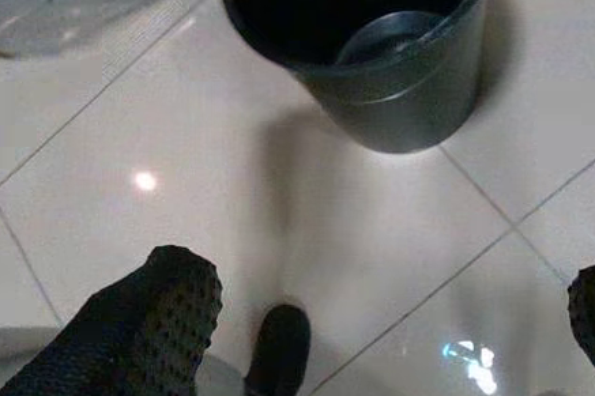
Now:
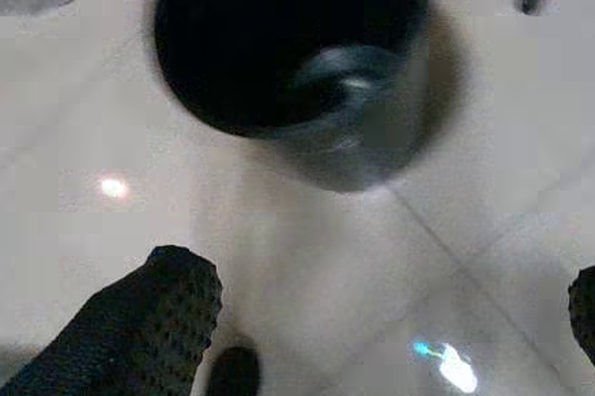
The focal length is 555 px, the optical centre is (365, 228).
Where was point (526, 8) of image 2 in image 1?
out of view
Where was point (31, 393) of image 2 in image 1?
on the gripper
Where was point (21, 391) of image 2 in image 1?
on the gripper
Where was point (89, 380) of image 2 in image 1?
on the gripper
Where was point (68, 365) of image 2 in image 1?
on the gripper
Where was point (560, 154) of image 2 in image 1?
out of view
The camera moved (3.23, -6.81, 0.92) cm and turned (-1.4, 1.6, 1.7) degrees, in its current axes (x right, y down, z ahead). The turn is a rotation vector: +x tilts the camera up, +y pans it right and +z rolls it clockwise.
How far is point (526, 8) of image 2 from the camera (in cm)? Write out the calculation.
Same point in image 1: out of view, so can't triangulate
Depth by eye ~ 63.3 cm
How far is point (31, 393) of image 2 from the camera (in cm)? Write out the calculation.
Same point in image 1: it moves with the camera, so can't triangulate
Depth by eye ~ 6.3 cm
